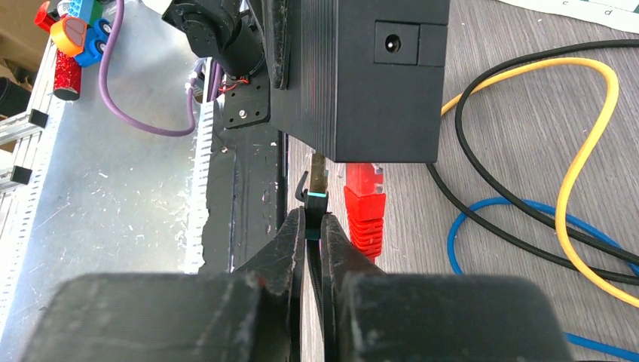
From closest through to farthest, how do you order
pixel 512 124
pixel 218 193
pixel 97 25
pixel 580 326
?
pixel 580 326 → pixel 512 124 → pixel 218 193 → pixel 97 25

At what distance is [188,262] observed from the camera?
397 mm

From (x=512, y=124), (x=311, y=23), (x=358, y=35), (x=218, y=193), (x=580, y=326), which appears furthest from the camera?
(x=218, y=193)

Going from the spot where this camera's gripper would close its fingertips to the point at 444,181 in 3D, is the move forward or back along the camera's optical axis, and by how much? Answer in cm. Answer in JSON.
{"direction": "forward", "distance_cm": 16.8}

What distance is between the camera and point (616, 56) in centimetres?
29.5

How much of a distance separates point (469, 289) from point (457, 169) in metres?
0.307

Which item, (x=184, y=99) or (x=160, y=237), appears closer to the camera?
(x=160, y=237)

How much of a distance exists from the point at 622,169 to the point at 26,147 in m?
0.903

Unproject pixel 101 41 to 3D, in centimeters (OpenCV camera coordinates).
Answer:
(-41.5, -26.6, 60.8)

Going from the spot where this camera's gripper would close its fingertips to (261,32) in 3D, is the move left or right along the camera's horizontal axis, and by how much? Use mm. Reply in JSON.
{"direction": "left", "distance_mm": 25}

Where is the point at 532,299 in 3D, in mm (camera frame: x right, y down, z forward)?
(22, 12, 33)

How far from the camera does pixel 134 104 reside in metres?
0.541

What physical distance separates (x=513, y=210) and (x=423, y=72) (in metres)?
0.261

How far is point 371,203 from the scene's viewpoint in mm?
98

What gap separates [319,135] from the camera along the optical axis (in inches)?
3.64

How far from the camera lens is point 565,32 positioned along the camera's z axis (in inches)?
12.46

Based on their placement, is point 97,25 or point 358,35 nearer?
point 358,35

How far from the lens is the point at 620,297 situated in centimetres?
23.2

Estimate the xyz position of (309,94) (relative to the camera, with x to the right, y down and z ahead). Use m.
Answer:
(-0.004, -0.028, 0.104)

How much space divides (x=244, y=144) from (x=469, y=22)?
0.987ft

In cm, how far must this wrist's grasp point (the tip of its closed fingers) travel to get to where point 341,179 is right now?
21.1

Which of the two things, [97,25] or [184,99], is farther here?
[97,25]

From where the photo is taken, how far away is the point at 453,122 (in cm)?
33.2

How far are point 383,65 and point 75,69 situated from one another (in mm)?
737

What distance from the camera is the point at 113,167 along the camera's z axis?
51.0 cm

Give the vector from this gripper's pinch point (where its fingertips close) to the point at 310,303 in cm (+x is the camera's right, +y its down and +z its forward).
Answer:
(-0.8, 10.6, 17.9)
